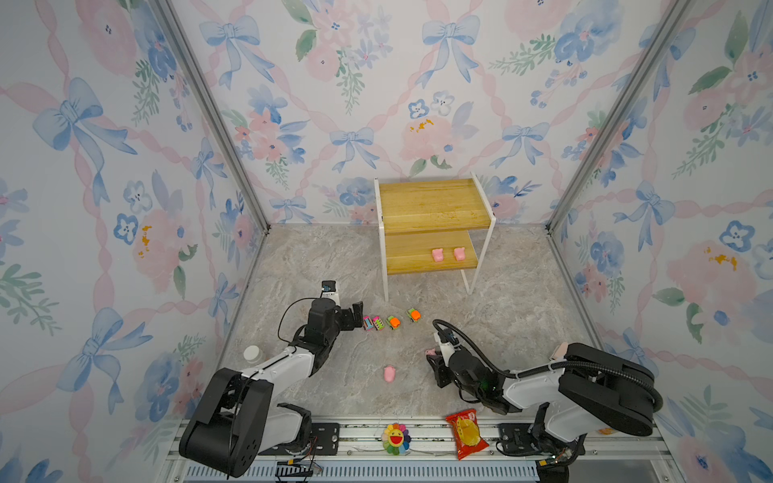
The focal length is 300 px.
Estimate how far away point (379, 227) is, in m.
0.731
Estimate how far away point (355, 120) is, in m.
0.930
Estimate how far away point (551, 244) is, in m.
1.187
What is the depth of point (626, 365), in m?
0.474
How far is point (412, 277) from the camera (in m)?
1.074
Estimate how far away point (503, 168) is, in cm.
105.3
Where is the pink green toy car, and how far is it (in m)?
(379, 325), 0.924 m
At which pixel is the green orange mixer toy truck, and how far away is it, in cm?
(393, 321), 93.1 cm
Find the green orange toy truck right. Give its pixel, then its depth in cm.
(414, 315), 94.6 cm
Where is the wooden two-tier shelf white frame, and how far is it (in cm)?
(425, 224), 77.3 cm
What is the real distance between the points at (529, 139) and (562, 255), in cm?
49.3
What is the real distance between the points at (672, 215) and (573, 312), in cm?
39.1
